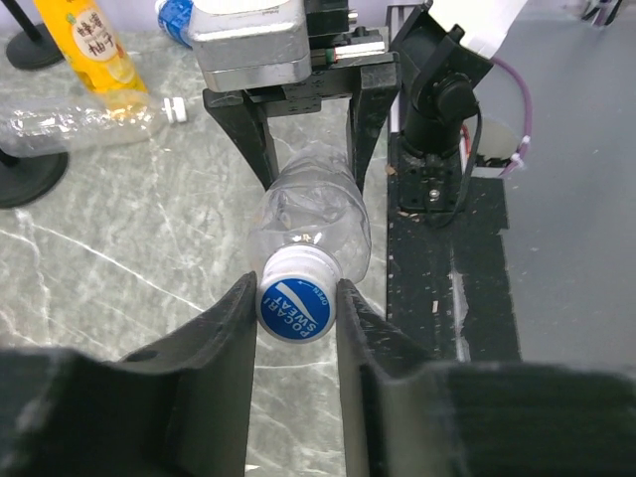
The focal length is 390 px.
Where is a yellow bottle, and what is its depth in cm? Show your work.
Position in the image: (82, 32)
Edges: (67, 59), (113, 31)
Apparent size = sqrt((113 - 67)**2 + (59 - 31)**2) = 54 px
Actual size ~ 6.2 cm
Distance from the camera = focal length * actual size / apparent size = 390 * 6.2 / 54 = 44.8 cm
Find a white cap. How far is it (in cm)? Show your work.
Position in the image: (301, 273)
Edges: (290, 342), (305, 244)
Apparent size = sqrt((305 - 290)**2 + (342 - 244)**2) = 99 px
Actual size ~ 3.6 cm
Distance from the camera = focal length * actual size / apparent size = 390 * 3.6 / 99 = 14.2 cm
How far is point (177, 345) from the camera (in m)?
0.08
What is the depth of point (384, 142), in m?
0.48
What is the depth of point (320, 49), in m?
0.19
